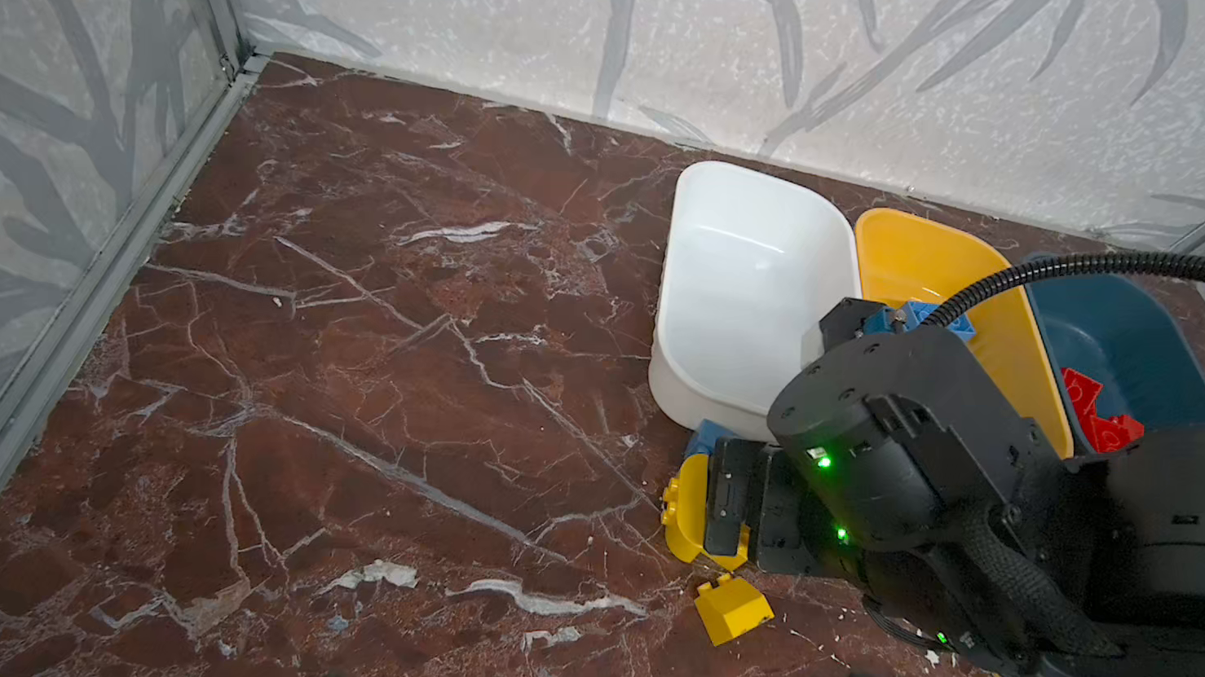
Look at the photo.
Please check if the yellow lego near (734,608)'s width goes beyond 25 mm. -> yes
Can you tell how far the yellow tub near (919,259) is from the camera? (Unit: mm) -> 544 mm
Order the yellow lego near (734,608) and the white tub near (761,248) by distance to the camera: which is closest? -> the yellow lego
